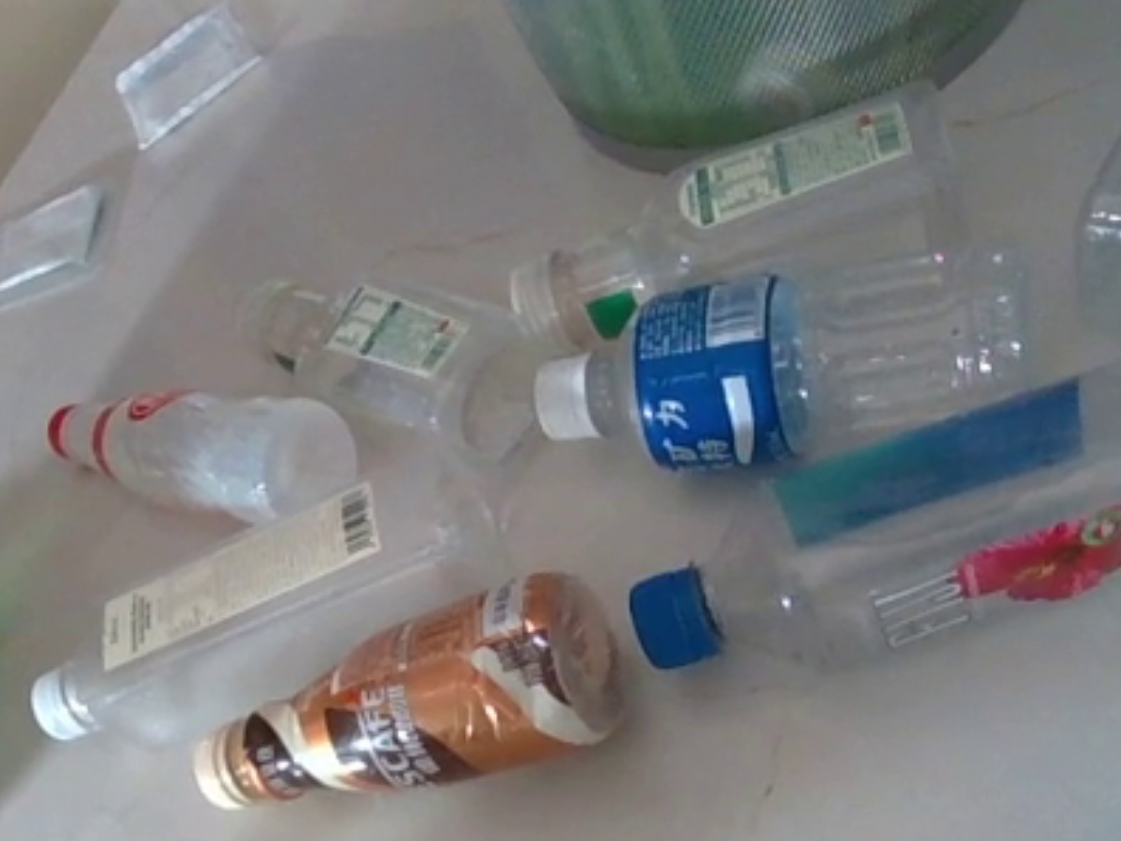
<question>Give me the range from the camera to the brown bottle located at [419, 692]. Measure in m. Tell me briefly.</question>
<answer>The range from the camera to the brown bottle located at [419, 692] is 0.357 meters.</answer>
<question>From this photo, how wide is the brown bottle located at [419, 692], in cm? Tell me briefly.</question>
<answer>Measured across, the brown bottle located at [419, 692] comes to 5.3 centimeters.</answer>
